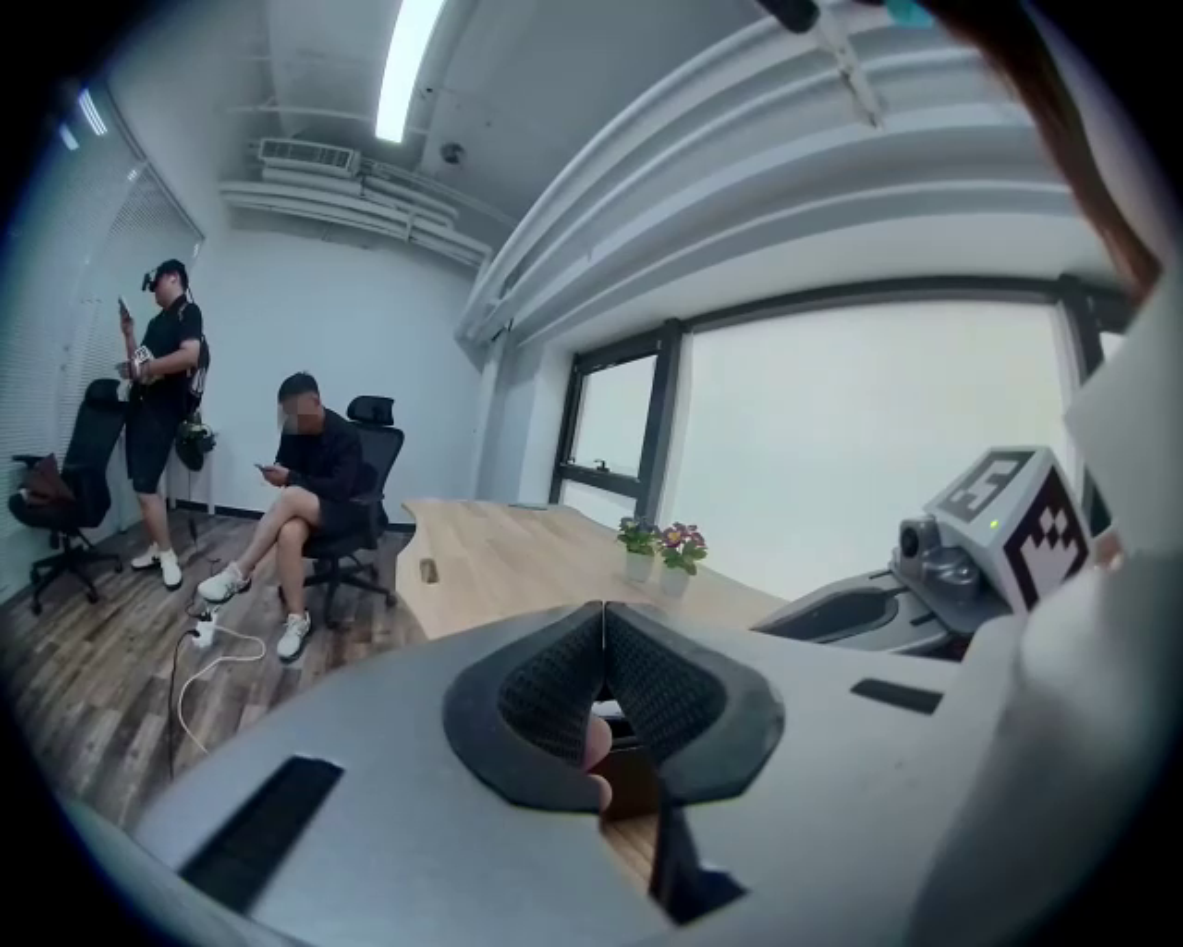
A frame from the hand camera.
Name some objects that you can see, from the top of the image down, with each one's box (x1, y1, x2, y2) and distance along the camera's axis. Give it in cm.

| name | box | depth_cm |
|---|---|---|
| black office chair | [303, 396, 405, 627] | 123.5 |
| potted flower | [617, 518, 658, 583] | 59.6 |
| potted flower | [660, 523, 708, 597] | 54.7 |

